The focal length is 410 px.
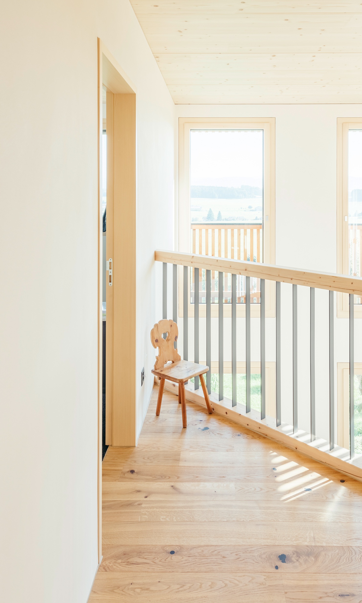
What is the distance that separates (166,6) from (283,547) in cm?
268

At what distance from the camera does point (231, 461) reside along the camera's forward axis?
2.17 metres

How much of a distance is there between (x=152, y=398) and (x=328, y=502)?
4.91 feet

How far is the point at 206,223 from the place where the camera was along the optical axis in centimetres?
458

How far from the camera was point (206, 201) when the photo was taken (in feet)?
15.0

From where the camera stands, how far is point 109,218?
2252 mm

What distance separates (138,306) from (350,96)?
3.27 m

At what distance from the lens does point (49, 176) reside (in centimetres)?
100

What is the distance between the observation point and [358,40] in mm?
2768

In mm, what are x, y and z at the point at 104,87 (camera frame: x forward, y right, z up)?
(2141, -397, 1107)

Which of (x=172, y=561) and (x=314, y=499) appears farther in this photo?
(x=314, y=499)

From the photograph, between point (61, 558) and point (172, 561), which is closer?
point (61, 558)

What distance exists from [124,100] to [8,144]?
1617 mm

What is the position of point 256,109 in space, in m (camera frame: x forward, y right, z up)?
(4.35, 0.79, 2.02)

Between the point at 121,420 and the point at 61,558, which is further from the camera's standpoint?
the point at 121,420

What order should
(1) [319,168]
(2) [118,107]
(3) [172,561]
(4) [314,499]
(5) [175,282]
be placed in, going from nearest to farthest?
(3) [172,561] < (4) [314,499] < (2) [118,107] < (5) [175,282] < (1) [319,168]

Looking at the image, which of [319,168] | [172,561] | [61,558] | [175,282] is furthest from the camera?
[319,168]

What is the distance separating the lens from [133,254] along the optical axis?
2285 mm

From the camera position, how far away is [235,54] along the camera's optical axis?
299 centimetres

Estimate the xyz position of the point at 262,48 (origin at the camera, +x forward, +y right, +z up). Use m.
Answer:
(2.88, 0.57, 1.76)

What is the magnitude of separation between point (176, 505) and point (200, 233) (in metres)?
3.22

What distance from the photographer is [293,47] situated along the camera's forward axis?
9.42 ft

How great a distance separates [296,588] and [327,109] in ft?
14.3
